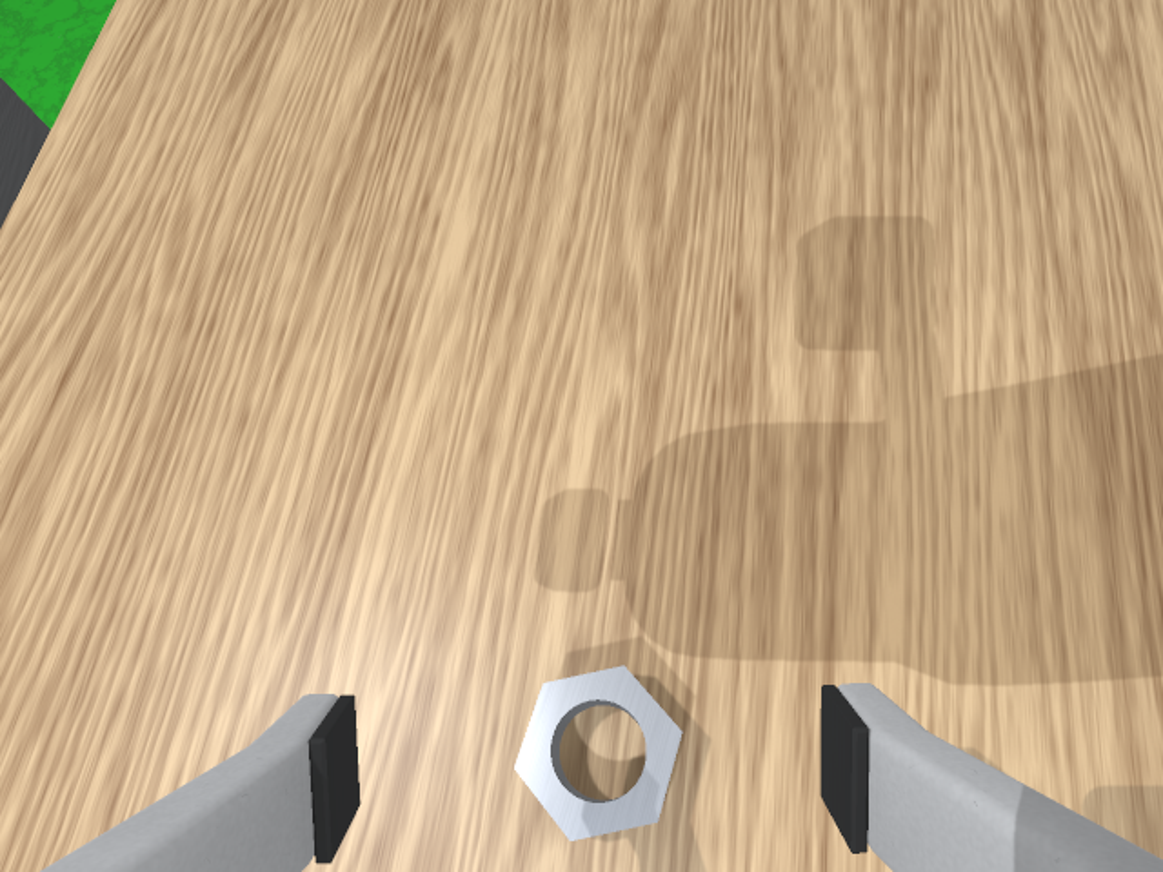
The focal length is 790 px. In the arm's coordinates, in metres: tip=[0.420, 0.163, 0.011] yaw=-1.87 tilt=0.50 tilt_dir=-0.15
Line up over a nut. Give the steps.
Nut: at (547, 753)
Going straight down, the gripper lands at: (619, 755)
Gap right in the image ≈ -0.018 m
Gap up in the image ≈ 0.001 m
Image right, in the arm's axes = (cos(yaw), sin(yaw)) = (cos(-1.87), sin(-1.87)) = (-0.295, -0.956)
Image up, in the arm's axes = (-sin(yaw), cos(yaw)) = (0.956, -0.295)
Move = gap right × image right + gap up × image up = -0.018 × (-0.295, -0.956) + 0.001 × (0.956, -0.295) = (0.006, 0.017) m
Goal = tip + move = (0.420, 0.163) + (0.006, 0.017) = (0.426, 0.180) m
Length of the move = √(0.006² + 0.017²) = 0.018 m
Lined up to begin with (within 0.02 m)? 0.018 < 0.02, so yes
